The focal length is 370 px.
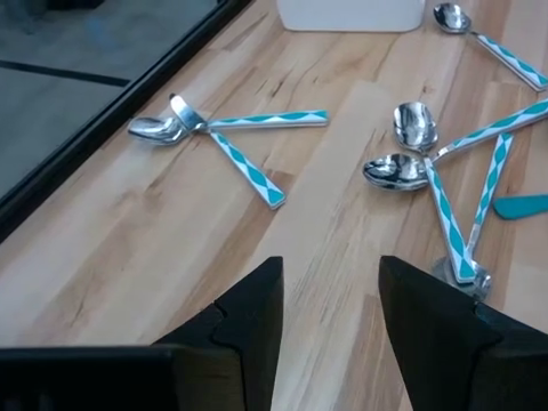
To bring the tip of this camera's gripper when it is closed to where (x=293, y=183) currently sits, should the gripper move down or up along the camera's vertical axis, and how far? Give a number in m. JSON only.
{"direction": "up", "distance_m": 0.040}

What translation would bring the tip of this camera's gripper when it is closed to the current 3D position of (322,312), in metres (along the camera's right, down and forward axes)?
(0.015, 0.052, 0.139)

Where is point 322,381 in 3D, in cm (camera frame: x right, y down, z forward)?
(2.9, 10.7, 22.0)

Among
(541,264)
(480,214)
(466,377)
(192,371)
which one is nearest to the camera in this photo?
(192,371)

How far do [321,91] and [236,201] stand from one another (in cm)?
16.2

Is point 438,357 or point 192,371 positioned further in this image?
point 438,357

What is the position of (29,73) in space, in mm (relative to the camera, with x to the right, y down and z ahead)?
(-1526, -824, 2403)

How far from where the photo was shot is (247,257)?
0.939ft

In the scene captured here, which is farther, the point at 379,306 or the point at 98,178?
the point at 98,178

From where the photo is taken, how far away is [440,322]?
0.07 m

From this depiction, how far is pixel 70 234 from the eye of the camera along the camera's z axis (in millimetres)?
339

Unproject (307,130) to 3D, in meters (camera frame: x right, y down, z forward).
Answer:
(0.033, -0.073, 0.362)

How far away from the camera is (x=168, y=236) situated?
315 millimetres

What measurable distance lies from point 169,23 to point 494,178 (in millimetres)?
2628

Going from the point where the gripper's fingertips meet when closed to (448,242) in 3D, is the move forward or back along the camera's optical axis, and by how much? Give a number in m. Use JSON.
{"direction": "forward", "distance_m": 0.141}

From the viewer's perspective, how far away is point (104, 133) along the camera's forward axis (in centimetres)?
41.3

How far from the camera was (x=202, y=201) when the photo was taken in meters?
0.33

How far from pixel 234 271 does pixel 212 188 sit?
90 mm

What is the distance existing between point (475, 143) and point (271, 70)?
0.806 feet

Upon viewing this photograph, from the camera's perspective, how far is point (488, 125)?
0.32 meters

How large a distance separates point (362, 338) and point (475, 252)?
0.10 metres

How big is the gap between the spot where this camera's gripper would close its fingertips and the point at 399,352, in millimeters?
29

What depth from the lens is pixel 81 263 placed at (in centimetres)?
31.6

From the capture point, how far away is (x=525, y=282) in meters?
0.23

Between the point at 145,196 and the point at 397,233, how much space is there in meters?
0.23

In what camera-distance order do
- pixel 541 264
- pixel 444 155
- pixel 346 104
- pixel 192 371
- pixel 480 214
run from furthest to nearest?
pixel 346 104
pixel 444 155
pixel 480 214
pixel 541 264
pixel 192 371

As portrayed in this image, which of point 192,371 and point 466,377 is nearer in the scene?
point 192,371
